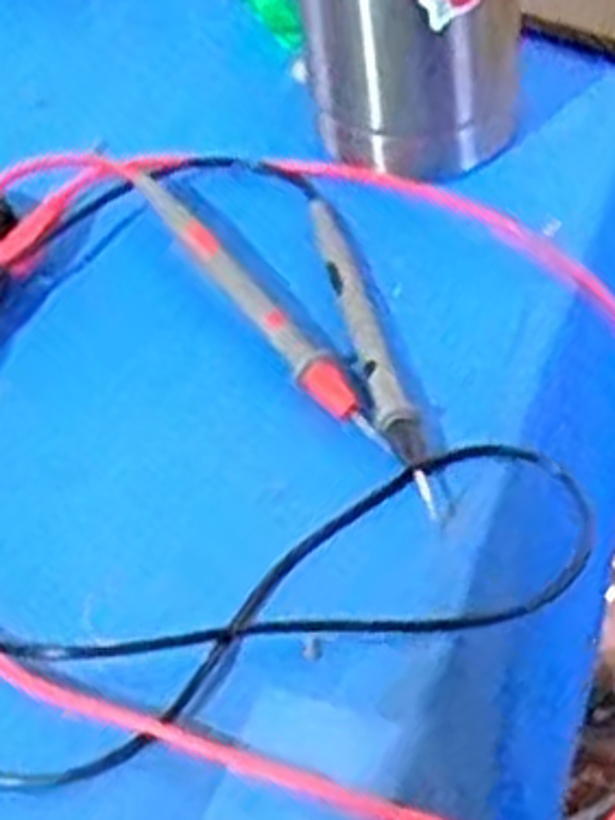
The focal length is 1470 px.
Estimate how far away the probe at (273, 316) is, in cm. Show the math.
Endpoints: (129, 176), (387, 443)
True size ≈ 12.5 cm
Size in pixels = √((387 - 129)² + (443 - 176)²) = 371 px
Distance = focal length × true size / size in pixels = 1470 × 12.5 / 371 = 49.5 cm
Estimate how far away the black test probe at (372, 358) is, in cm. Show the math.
Endpoints: (311, 200), (435, 518)
True size ≈ 11.4 cm
Size in pixels = √((435 - 311)² + (518 - 200)²) = 341 px
Distance = focal length × true size / size in pixels = 1470 × 11.4 / 341 = 49.1 cm
